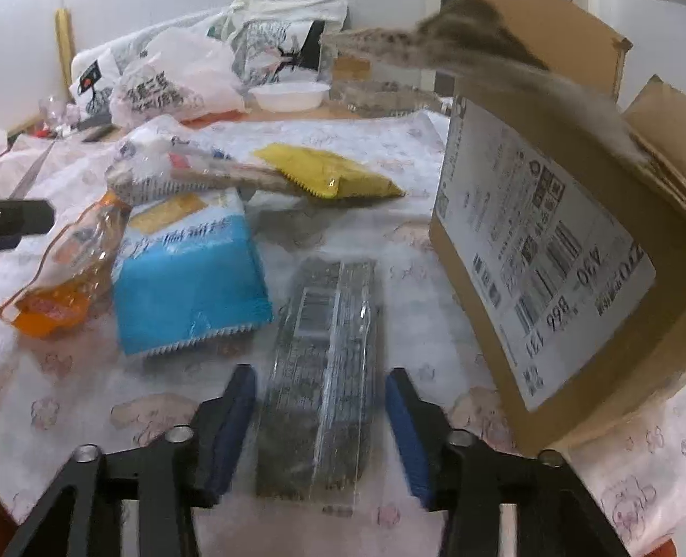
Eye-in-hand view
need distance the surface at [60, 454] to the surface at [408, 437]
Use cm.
14.5 cm
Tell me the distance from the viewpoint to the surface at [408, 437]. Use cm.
8.2 cm
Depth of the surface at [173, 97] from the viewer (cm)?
38.6 cm
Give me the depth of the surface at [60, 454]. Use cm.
8.5 cm
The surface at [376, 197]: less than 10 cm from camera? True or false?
False
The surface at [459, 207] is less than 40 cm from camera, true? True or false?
True
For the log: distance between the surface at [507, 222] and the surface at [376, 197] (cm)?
14.7 cm
